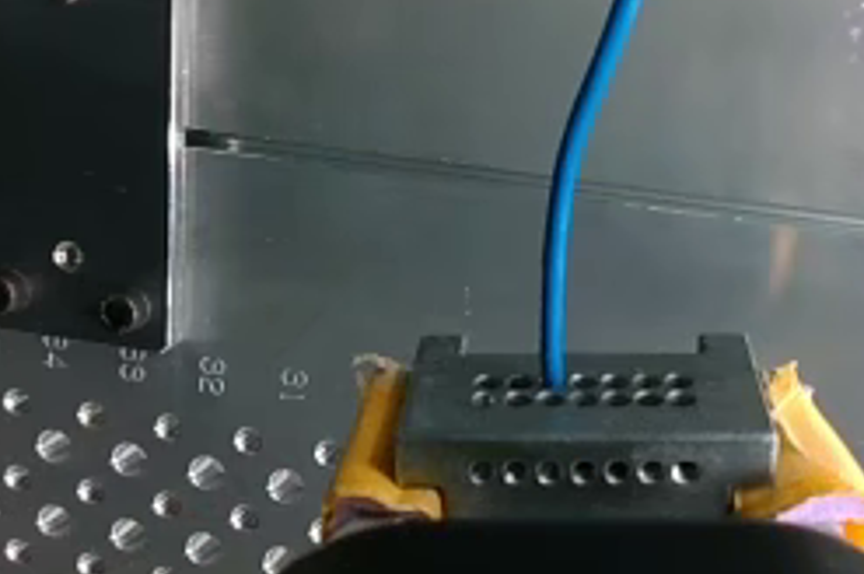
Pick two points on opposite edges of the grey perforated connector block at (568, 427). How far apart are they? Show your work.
True span ≈ 4.0 cm
Edge pixels: (400, 427), (771, 427)
Apparent span = 771 - 400 = 371 px
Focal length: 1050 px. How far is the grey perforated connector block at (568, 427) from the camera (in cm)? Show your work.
Depth = focal length * true span / apparent span = 1050 * 4.0 / 371 = 11.3 cm
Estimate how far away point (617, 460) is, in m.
0.111
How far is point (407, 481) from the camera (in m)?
0.113
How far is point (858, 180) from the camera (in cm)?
21.6
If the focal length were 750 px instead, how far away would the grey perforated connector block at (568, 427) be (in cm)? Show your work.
Depth = focal length * true span / apparent span = 750 * 4.0 / 371 = 8.1 cm
